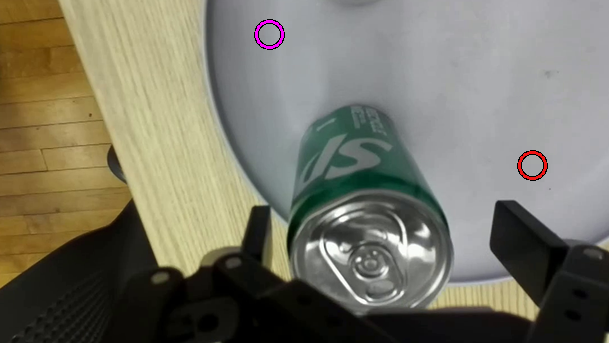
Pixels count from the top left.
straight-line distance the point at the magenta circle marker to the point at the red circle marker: 161 mm
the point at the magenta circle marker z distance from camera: 208 mm
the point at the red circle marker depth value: 230 mm
